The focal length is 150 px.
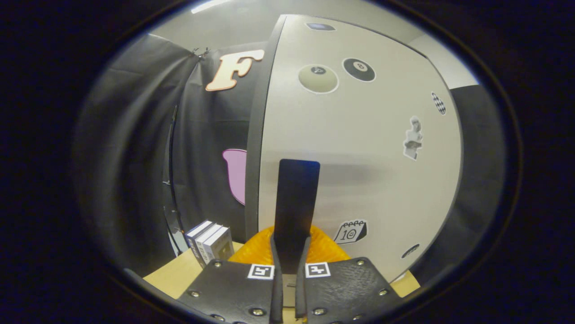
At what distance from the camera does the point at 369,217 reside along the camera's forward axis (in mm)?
143

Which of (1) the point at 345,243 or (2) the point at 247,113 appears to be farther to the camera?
(2) the point at 247,113

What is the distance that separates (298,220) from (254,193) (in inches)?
2.19

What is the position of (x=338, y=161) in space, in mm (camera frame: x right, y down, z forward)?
(46, -7, 138)

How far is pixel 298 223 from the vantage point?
110 millimetres

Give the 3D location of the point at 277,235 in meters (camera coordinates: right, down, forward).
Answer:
(-0.011, 0.064, 0.111)

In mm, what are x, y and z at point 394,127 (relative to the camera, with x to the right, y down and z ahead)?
(118, -53, 132)

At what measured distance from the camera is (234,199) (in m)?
0.55

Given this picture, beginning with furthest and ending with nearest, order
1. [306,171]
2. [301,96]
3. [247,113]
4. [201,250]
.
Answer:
[247,113] > [201,250] > [301,96] > [306,171]

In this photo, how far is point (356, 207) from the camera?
142 mm

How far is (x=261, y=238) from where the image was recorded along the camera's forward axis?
0.11 m

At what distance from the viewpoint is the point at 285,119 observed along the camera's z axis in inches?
5.38

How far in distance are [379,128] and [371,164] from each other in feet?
0.15

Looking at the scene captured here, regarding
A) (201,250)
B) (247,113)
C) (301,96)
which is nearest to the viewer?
(301,96)

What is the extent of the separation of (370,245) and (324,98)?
0.21m

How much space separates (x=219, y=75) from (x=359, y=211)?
827mm

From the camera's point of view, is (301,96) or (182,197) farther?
(182,197)

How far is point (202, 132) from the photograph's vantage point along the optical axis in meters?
0.56

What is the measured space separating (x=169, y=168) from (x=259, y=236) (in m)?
0.74

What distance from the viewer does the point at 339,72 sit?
127mm

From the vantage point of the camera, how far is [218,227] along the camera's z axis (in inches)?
17.12

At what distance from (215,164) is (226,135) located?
148mm

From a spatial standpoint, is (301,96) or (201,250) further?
(201,250)
